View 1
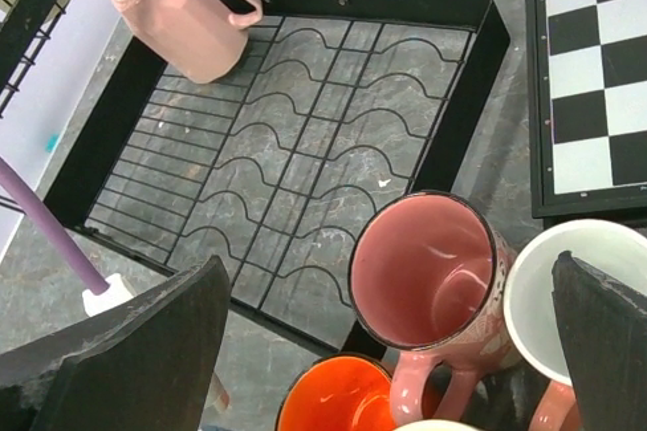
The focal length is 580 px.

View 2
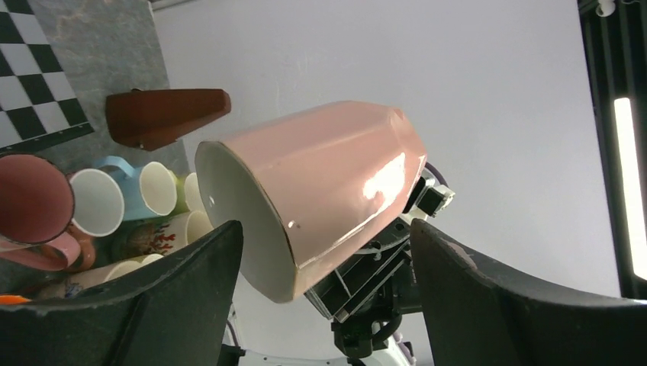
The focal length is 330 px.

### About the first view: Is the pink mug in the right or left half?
Right.

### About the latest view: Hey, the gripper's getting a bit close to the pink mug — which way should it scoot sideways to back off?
Right.

